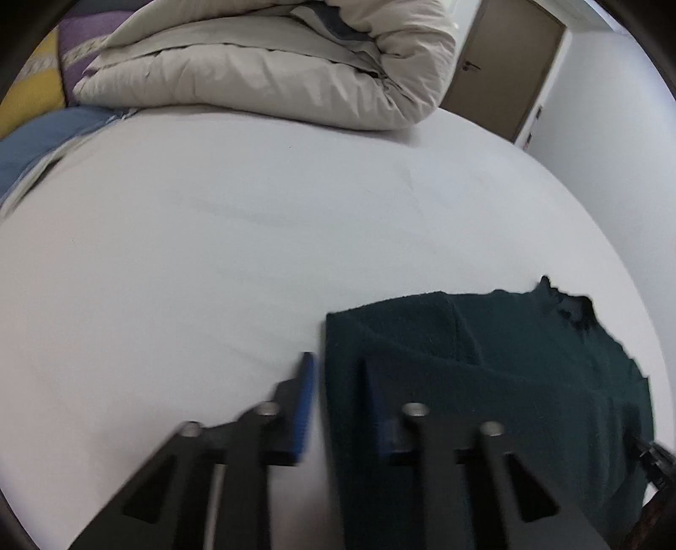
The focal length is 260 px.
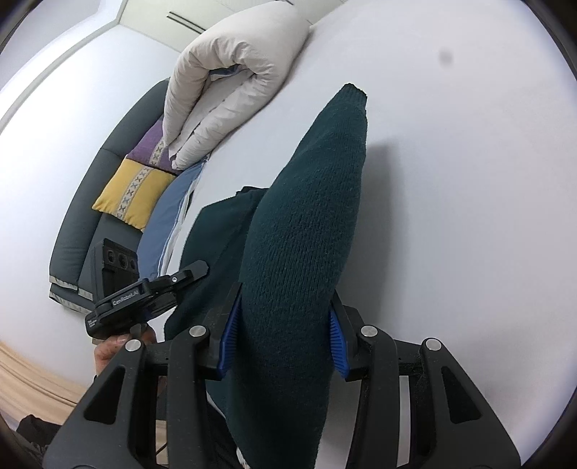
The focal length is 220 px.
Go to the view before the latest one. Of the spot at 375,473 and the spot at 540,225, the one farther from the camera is the spot at 540,225.
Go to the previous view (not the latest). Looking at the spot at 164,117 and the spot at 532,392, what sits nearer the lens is the spot at 532,392.
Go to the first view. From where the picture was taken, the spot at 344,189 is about 8.9 inches away.
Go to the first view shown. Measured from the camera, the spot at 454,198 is 10.9 inches away.
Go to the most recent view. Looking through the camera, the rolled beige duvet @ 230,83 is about 25.4 inches away.
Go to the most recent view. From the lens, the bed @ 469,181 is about 5.8 inches away.
